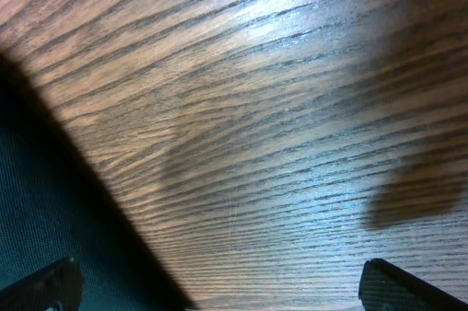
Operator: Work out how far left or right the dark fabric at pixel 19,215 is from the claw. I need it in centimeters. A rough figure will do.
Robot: Just about 9cm to the left.
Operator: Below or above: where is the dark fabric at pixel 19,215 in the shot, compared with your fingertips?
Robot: The dark fabric at pixel 19,215 appears above the fingertips in the shot.
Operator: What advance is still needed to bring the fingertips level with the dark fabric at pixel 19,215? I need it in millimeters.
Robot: Looks like 41mm.
